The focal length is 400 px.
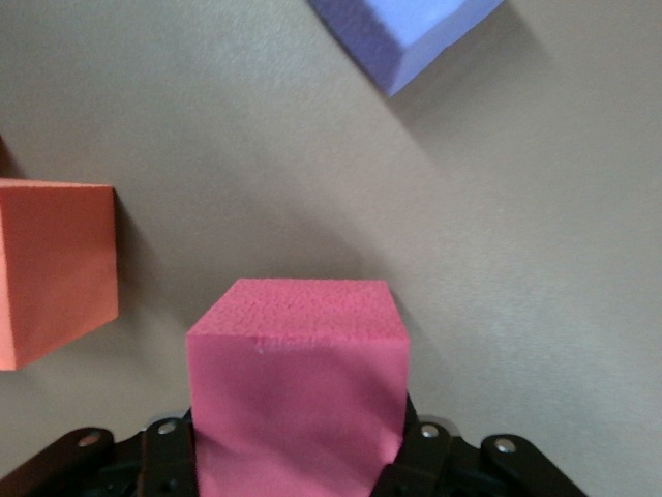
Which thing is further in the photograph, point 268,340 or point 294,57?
point 294,57

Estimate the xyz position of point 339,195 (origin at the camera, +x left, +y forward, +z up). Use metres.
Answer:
(-0.002, 0.174, 0.025)

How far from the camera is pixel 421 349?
18.3cm

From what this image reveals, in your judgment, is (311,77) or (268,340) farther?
(311,77)

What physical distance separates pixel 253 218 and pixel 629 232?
16.2 centimetres

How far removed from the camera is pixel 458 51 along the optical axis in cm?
16.2

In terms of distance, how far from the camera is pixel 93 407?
198 millimetres

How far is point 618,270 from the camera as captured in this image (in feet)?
0.565

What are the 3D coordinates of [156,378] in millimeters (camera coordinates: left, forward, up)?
(86, 193, -61)

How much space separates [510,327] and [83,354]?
0.203m

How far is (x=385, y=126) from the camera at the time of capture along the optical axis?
0.169 m

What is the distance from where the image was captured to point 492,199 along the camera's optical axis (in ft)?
0.560

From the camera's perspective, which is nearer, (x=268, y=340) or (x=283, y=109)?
(x=268, y=340)

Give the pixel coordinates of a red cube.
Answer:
(298,399)

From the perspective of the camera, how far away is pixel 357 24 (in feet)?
0.423

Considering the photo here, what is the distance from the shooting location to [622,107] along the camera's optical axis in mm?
162

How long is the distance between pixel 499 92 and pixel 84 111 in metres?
0.178

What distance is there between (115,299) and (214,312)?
0.090m
